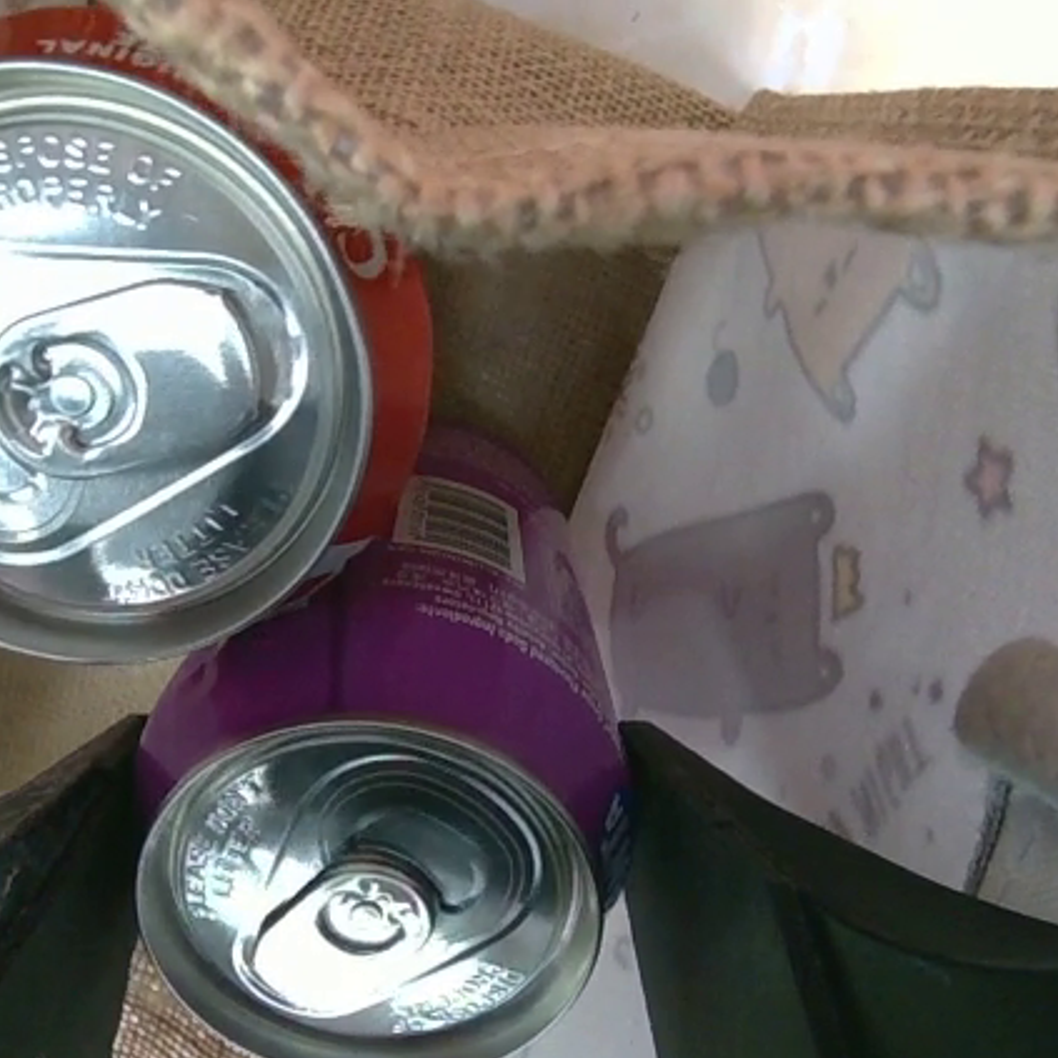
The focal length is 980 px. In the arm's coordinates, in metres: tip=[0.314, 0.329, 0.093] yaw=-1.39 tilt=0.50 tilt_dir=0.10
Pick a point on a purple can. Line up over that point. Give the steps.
Purple can: at (368, 891)
Where the gripper would land: (393, 731)
Gap right in the picture ≈ -0.004 m
Gap up in the picture ≈ 0.005 m, after correcting for the viewing angle (in raw pixels, the point is below the landing spot)
Picture right, in the arm's axes = (cos(yaw), sin(yaw)) = (cos(-1.39), sin(-1.39)) = (0.180, -0.984)
Picture up, in the arm's axes = (-sin(yaw), cos(yaw)) = (0.984, 0.180)
Move = gap right · picture right + gap up · picture up = -0.004 · (0.180, -0.984) + 0.005 · (0.984, 0.180) = (0.004, 0.005) m
Goal = tip + move = (0.314, 0.329) + (0.004, 0.005) = (0.318, 0.334) m
Distance to move = √(0.004² + 0.005²) = 0.006 m
Lined up already (within 0.02 m)? 0.006 < 0.02, so yes
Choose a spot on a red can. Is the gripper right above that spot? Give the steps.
Red can: at (68, 353)
Where the gripper would land: (393, 731)
Gap right in the picture ≈ -0.029 m
Gap up in the picture ≈ 0.061 m
Picture right, in the arm's axes = (cos(yaw), sin(yaw)) = (cos(-1.39), sin(-1.39)) = (0.180, -0.984)
Picture up, in the arm's axes = (-sin(yaw), cos(yaw)) = (0.984, 0.180)
Move = gap right · picture right + gap up · picture up = -0.029 · (0.180, -0.984) + 0.061 · (0.984, 0.180) = (0.055, 0.040) m
Goal = tip + move = (0.314, 0.329) + (0.055, 0.040) = (0.369, 0.369) m
Distance to move = √(0.055² + 0.040²) = 0.068 m
Lined up (within 0.02 m)? 0.068 ≥ 0.02, so no
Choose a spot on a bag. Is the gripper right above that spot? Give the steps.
Bag: at (869, 491)
Where the gripper would land: (393, 731)
Gap right in the picture ≈ 0.055 m
Gap up in the picture ≈ 0.044 m
Picture right, in the arm's axes = (cos(yaw), sin(yaw)) = (cos(-1.39), sin(-1.39)) = (0.180, -0.984)
Picture up, in the arm's axes = (-sin(yaw), cos(yaw)) = (0.984, 0.180)
Move = gap right · picture right + gap up · picture up = 0.055 · (0.180, -0.984) + 0.044 · (0.984, 0.180) = (0.053, -0.046) m
Goal = tip + move = (0.314, 0.329) + (0.053, -0.046) = (0.367, 0.283) m
Distance to move = √(0.053² + (-0.046)²) = 0.070 m
Lined up (within 0.02 m)? 0.070 ≥ 0.02, so no
